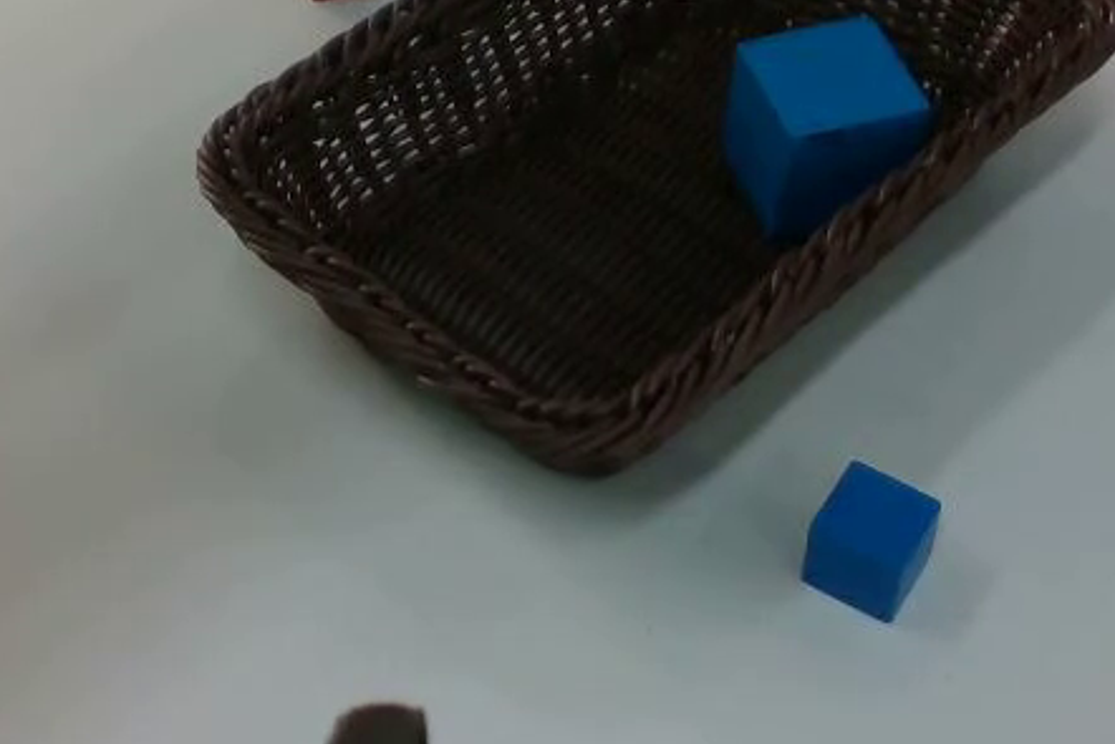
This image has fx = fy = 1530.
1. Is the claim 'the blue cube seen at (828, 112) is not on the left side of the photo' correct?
Yes.
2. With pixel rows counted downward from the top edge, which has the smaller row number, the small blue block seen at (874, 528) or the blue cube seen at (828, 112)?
The blue cube.
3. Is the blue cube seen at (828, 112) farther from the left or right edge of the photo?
Left.
